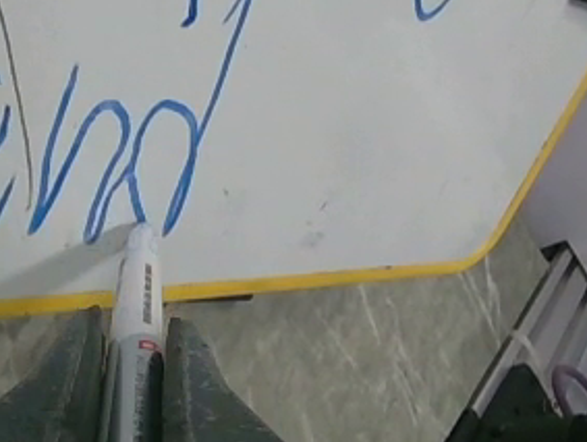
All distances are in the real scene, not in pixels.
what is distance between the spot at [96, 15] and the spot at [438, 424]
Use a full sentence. In the real scene, the spot at [96, 15] and the spot at [438, 424] are separated by 430 mm, point to point.
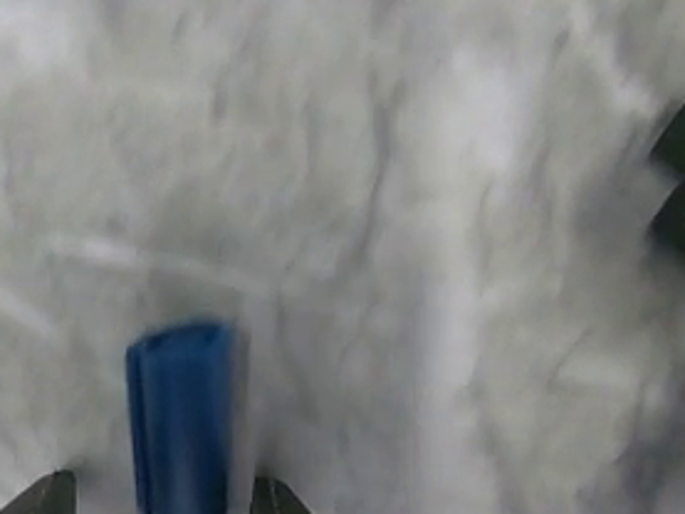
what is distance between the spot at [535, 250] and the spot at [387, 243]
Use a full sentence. In the real scene, the spot at [535, 250] and the spot at [387, 243] are separated by 19 mm, point to point.
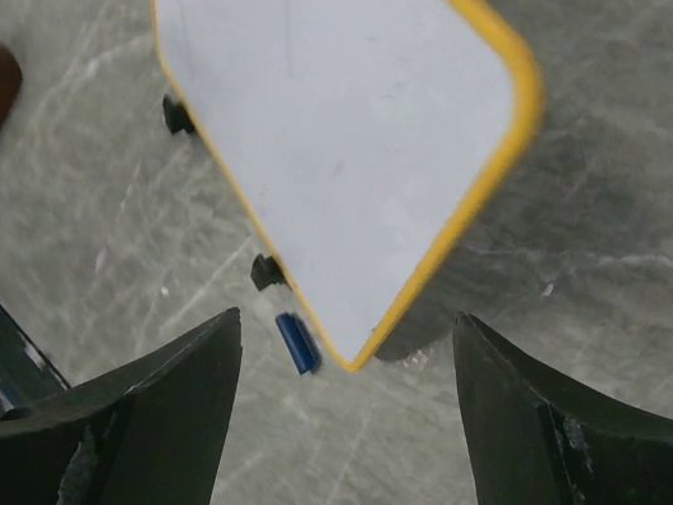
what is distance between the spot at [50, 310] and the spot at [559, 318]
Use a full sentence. In the real scene, the spot at [50, 310] and the spot at [559, 318] are separated by 454 mm, point to point.
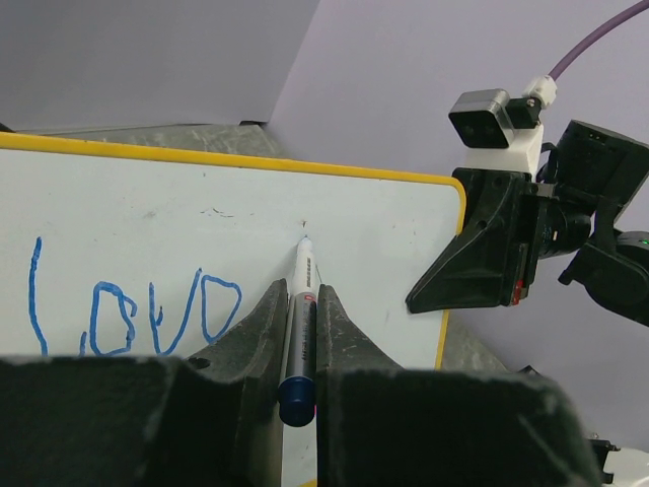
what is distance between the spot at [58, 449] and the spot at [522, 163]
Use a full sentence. In the real scene, the spot at [58, 449] and the spot at [522, 163] are separated by 326 mm, point to point.
